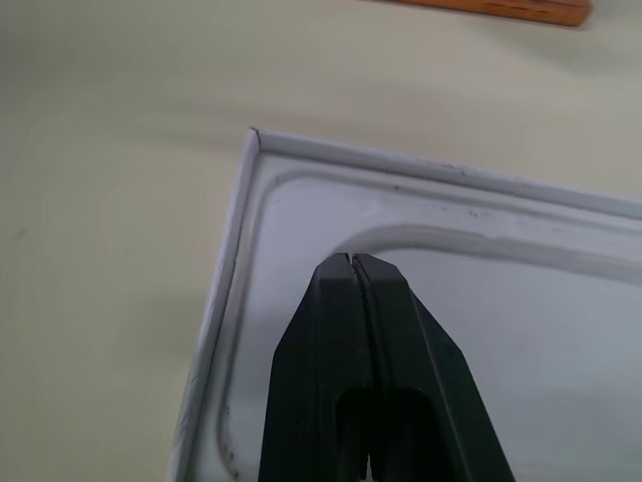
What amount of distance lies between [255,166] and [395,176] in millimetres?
41

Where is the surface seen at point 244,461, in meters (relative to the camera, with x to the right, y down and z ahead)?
(-0.015, 0.045, 0.080)

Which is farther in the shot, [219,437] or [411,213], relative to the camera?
[411,213]

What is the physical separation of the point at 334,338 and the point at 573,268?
0.091 m

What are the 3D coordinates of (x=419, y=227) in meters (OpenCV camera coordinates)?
(0.030, -0.004, 0.113)

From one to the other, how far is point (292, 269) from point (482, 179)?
6.2 centimetres

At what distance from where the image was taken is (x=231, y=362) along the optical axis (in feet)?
0.287

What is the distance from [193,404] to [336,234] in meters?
0.054

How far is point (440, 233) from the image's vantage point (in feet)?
0.371

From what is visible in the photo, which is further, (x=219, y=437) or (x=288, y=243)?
(x=288, y=243)

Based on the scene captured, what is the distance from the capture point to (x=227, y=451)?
0.264 feet

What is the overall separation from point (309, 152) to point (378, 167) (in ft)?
0.068

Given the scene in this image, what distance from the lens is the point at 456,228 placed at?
4.48 inches

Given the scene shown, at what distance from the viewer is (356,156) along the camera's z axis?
115 mm

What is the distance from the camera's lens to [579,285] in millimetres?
115

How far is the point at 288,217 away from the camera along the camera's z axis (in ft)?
0.351

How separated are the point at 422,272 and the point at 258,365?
52 mm

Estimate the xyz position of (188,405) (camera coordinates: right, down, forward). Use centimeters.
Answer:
(-2.4, 3.1, 7.5)

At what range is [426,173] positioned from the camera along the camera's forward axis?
0.116 metres

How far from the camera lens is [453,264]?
11.3 cm
